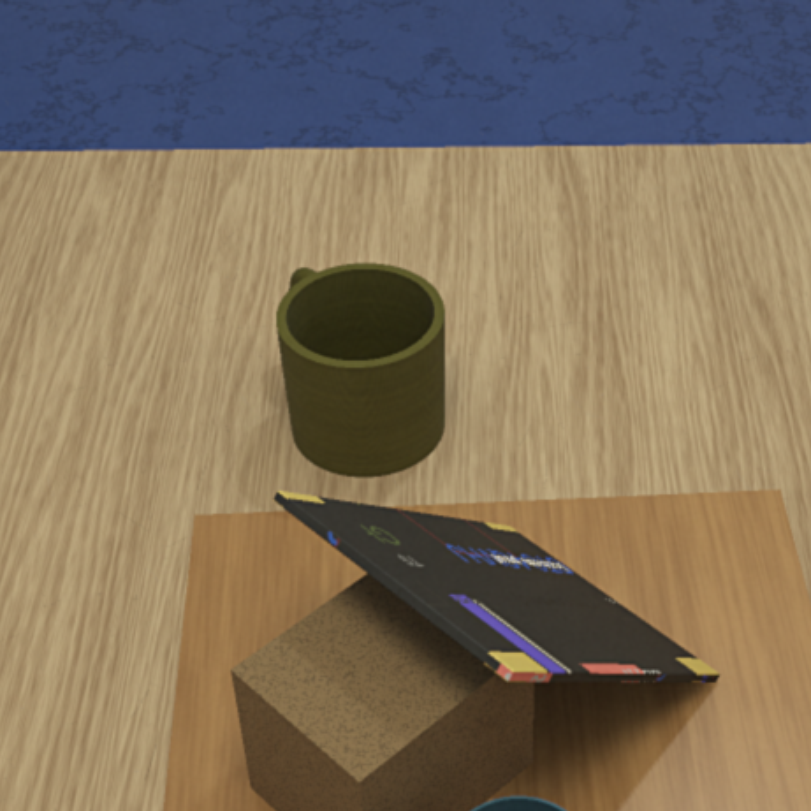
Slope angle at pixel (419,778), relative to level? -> about 90°
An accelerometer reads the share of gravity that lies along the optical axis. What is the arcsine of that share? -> about 41°
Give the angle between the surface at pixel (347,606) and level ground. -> about 0°
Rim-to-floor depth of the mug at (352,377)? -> about 6.1 centimetres
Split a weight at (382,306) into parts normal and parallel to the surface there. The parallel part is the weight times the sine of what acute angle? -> about 89°
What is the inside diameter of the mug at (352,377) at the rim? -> about 6.8 centimetres
